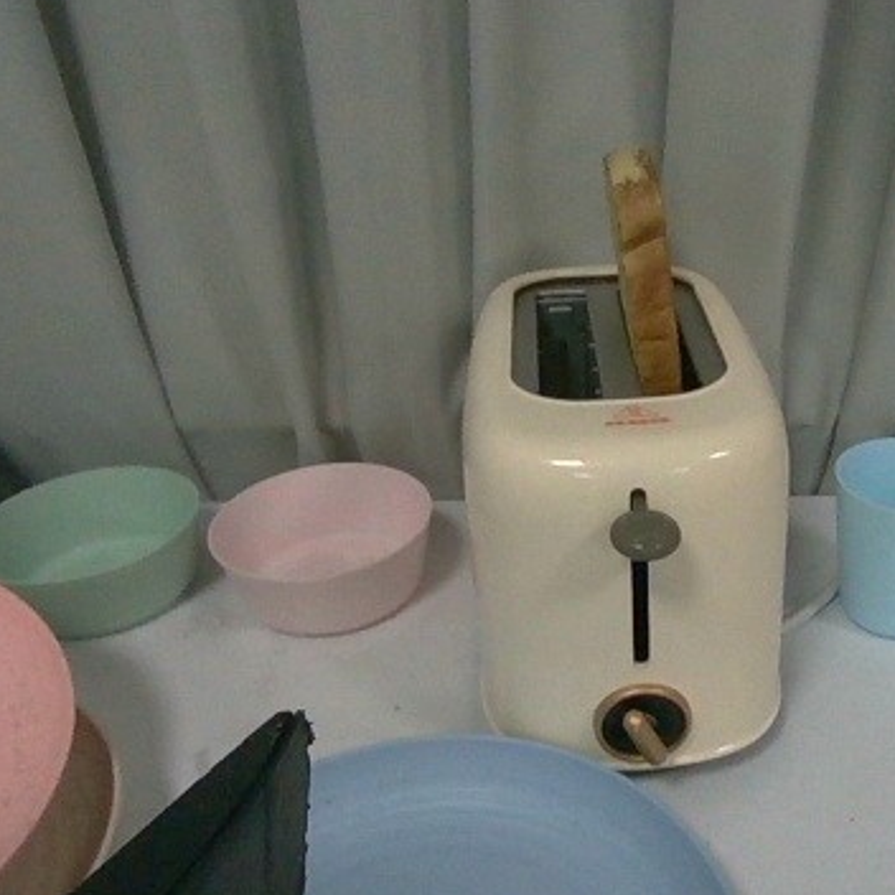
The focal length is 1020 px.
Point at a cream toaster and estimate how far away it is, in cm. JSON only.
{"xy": [626, 509], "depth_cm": 36.9}
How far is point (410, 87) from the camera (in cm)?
47.6
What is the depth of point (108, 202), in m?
0.533
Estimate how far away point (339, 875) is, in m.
0.391
